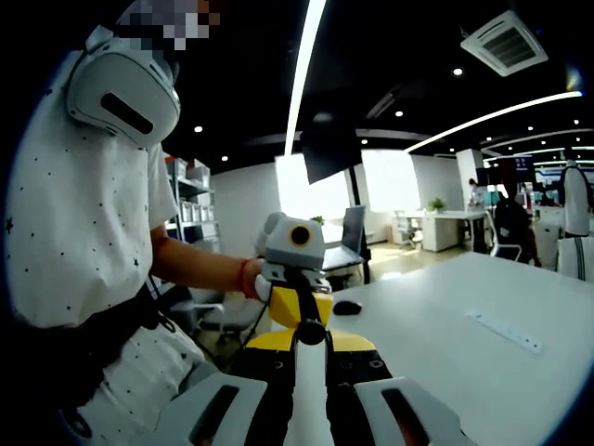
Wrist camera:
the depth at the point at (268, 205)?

4.4 m

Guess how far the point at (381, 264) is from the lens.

3.5 m

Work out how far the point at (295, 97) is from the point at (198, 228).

2.5 m

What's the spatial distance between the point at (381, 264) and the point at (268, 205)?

2.8 m

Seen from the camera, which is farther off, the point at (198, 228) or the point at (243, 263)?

the point at (198, 228)

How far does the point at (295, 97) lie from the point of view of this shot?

2.1 m

